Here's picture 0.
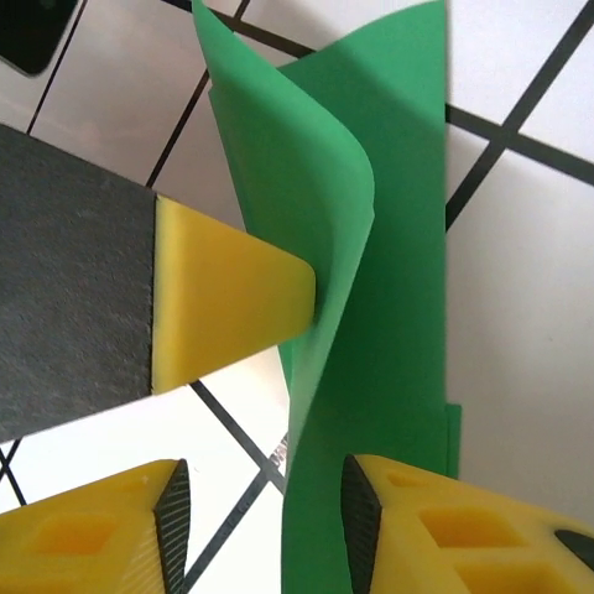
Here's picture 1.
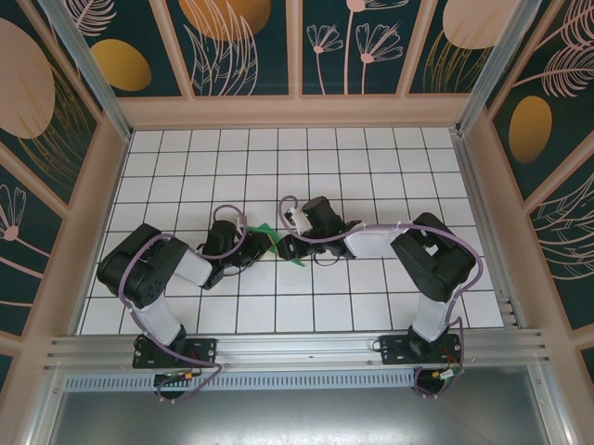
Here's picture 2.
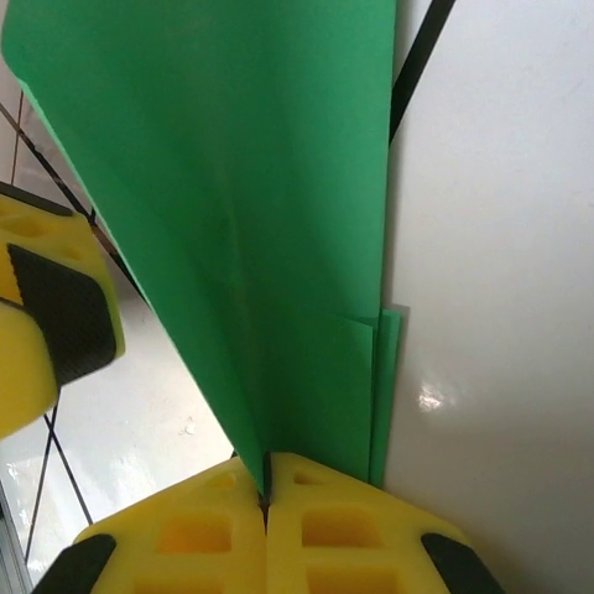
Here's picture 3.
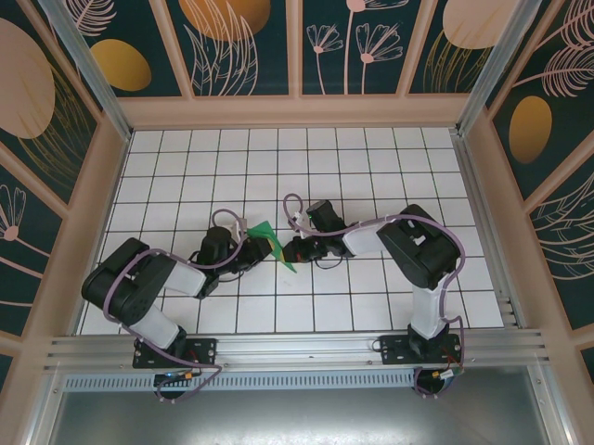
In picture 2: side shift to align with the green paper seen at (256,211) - 2 mm left
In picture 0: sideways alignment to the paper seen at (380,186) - 29 mm right
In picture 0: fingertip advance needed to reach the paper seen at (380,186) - 55 mm
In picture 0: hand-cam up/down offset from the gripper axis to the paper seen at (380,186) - 44 mm up
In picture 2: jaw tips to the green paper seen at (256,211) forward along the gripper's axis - 20 mm
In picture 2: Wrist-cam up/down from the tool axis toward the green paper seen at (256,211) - up
